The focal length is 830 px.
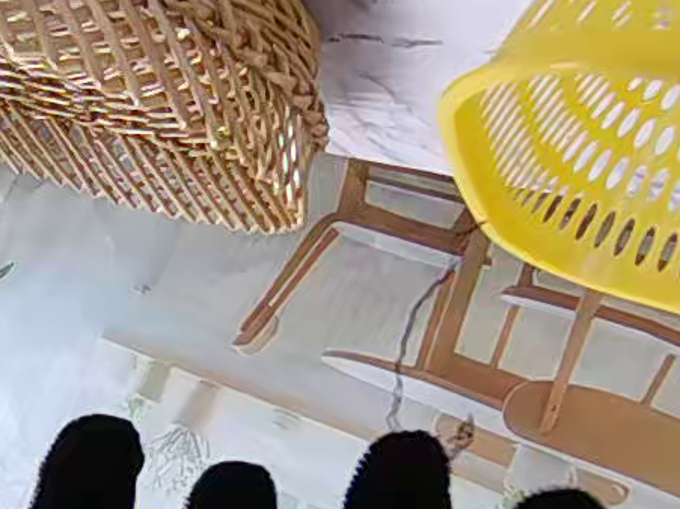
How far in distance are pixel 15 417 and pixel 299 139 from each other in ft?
1.956

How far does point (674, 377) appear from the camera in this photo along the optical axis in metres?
0.693

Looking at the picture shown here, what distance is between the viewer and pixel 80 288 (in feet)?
2.764

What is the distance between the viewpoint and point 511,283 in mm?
733

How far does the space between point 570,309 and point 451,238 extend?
4.47 inches

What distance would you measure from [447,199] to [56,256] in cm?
40.8

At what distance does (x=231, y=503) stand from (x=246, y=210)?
0.989ft

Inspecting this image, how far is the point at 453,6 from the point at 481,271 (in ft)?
1.469

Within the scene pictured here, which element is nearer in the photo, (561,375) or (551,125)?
(551,125)

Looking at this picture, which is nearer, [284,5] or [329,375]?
[284,5]

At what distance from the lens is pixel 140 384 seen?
0.781 m

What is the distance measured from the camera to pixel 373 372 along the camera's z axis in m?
0.729

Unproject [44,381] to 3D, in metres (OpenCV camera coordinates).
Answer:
(-0.304, 0.128, 0.806)

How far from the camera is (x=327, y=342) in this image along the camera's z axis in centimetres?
75.3

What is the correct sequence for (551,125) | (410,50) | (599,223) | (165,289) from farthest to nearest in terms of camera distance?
(165,289) → (410,50) → (599,223) → (551,125)

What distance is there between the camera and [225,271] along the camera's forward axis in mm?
809

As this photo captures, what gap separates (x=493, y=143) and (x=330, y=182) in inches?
22.45

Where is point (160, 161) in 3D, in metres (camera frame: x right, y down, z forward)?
(-0.102, -0.052, 0.469)

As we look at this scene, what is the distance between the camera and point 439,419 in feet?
2.293

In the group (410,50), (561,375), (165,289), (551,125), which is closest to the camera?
(551,125)

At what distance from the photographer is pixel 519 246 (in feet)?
0.962

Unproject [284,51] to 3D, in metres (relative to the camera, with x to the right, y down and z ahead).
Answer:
(-0.022, -0.070, 0.309)

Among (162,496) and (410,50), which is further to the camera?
(162,496)
